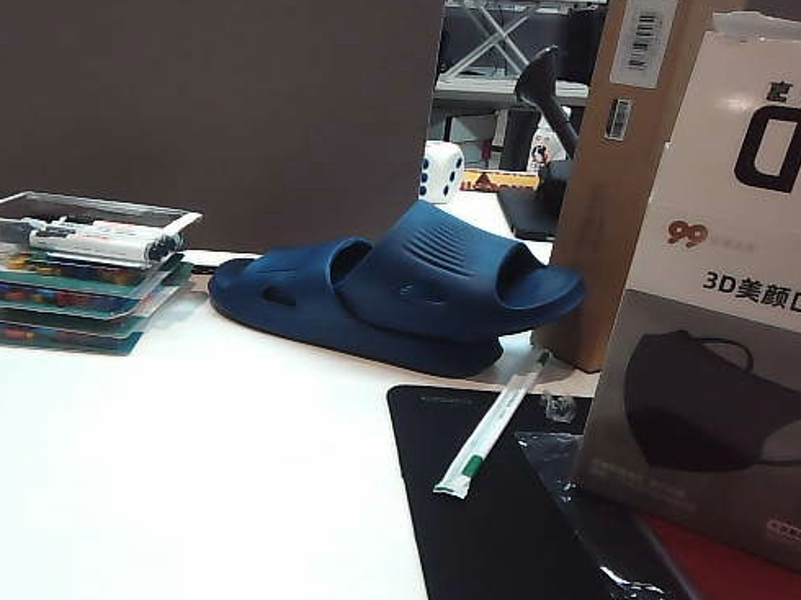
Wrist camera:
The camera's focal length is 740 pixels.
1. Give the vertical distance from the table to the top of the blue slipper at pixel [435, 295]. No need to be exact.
Its top is 4 inches up.
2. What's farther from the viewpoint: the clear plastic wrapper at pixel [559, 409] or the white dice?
The white dice is the farther one.
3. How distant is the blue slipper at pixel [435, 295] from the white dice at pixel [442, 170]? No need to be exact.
Just about 25 inches.
